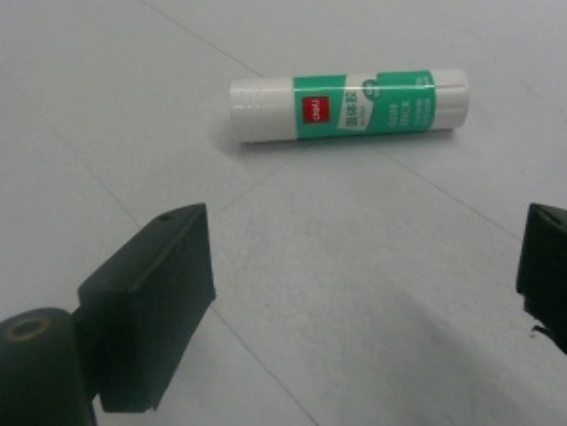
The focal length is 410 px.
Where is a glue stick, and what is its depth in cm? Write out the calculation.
Position in the image: (386, 103)
Endpoints: (231, 111), (467, 100)
Size in the image = √((467 - 231)² + (111 - 100)²) = 236 px
Real size ≈ 9.5 cm
Depth = focal length × real size / size in the image = 410 × 9.5 / 236 = 16.5 cm
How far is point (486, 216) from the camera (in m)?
0.156
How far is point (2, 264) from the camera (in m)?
0.143
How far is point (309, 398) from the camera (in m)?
0.117
